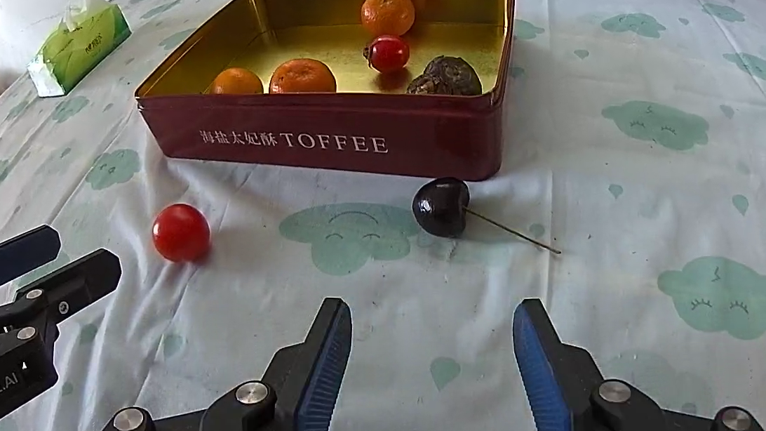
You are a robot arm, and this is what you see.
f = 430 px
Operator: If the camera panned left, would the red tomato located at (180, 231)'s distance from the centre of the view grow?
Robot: No.
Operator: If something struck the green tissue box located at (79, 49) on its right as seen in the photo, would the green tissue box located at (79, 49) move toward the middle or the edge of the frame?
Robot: The edge.
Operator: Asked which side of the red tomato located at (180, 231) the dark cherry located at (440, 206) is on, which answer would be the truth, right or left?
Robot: Right.
